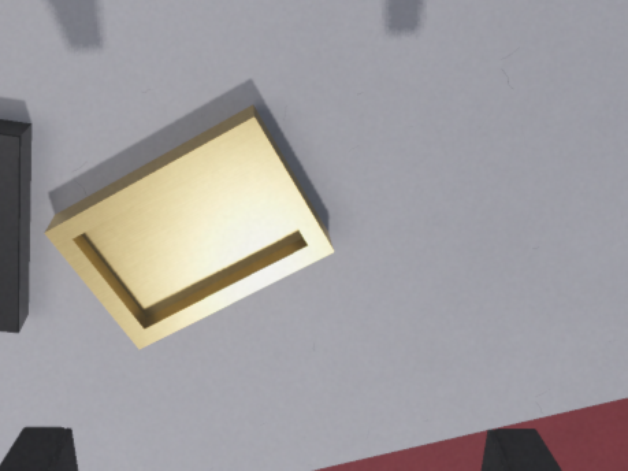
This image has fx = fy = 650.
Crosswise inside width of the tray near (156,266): 0.05 meters
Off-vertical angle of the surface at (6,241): 90 deg
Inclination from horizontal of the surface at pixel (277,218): 0 deg
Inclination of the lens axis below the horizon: 61 deg
